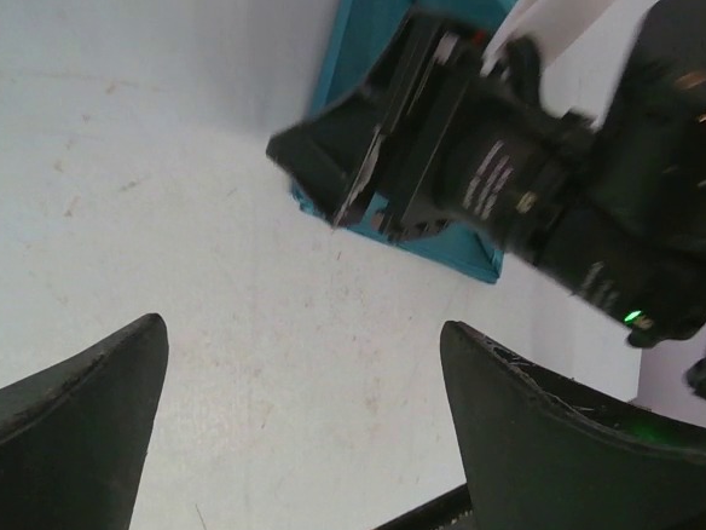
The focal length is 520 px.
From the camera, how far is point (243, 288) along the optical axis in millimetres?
310

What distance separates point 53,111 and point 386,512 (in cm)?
37.2

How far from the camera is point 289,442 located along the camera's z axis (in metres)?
0.346

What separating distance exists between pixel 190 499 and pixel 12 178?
0.662 ft

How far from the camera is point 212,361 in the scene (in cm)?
30.0

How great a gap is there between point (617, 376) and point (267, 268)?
59.1 centimetres

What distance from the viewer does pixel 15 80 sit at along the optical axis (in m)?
0.218

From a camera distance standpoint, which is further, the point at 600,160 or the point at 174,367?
the point at 174,367

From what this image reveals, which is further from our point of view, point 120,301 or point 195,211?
point 195,211

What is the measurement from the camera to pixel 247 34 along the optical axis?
0.298m

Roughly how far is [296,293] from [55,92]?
178 mm

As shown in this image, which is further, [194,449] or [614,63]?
[614,63]

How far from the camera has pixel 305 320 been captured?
1.134 feet

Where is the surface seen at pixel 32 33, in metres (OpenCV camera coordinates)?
(-0.145, -0.104, 0.222)

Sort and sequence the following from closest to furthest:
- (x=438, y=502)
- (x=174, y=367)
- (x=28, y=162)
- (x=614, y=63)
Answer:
(x=28, y=162), (x=174, y=367), (x=438, y=502), (x=614, y=63)

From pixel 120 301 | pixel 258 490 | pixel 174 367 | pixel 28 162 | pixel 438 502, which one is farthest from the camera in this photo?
pixel 438 502

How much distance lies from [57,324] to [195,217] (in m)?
0.091

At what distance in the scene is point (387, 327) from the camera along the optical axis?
1.318 ft

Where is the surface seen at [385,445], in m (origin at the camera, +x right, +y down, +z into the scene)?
(0.024, 0.143, 0.412)

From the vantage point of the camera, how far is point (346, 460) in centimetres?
38.4

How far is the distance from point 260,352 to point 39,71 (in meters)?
0.193

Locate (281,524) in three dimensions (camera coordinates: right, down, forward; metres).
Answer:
(-0.049, 0.177, 0.347)

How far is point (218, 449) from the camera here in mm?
307
